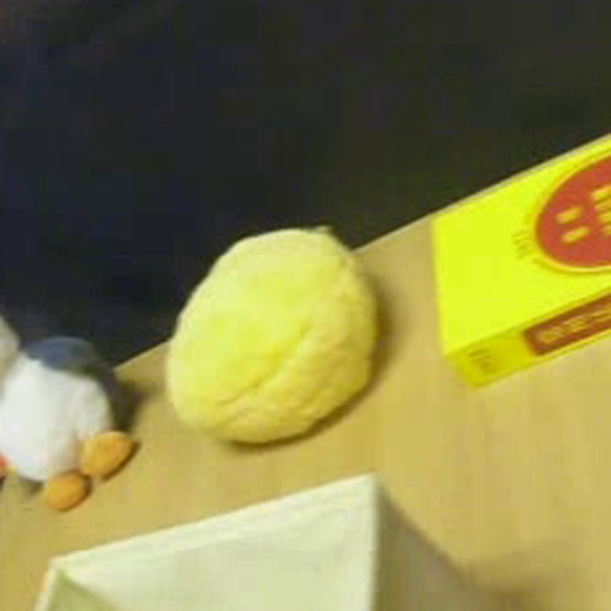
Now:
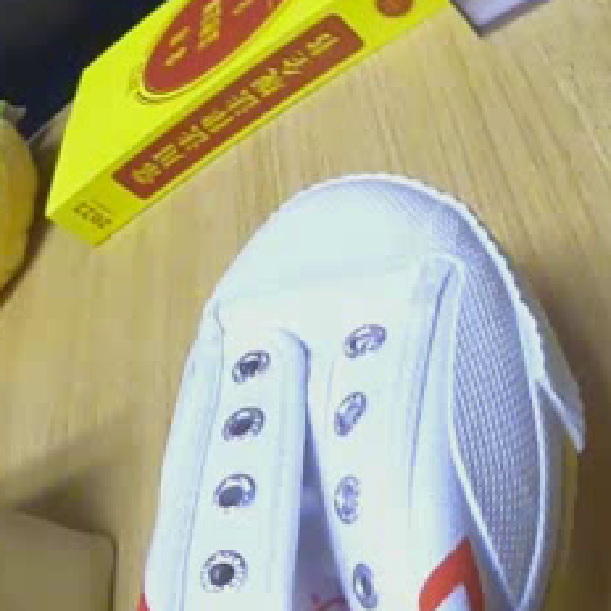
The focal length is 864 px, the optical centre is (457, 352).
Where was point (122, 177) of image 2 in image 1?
[529, 335]
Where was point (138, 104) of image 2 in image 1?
[540, 269]
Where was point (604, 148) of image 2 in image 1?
out of view
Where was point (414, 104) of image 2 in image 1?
out of view
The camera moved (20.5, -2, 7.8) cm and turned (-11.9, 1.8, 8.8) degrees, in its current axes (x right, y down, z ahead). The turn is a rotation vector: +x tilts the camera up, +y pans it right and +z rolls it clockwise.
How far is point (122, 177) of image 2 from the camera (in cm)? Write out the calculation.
In image 1: (529, 335)
Lens distortion: too large to triangulate
Depth: about 44.5 cm
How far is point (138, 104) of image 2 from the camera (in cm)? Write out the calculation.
In image 1: (540, 269)
Lens distortion: too large to triangulate
Depth: about 45.3 cm
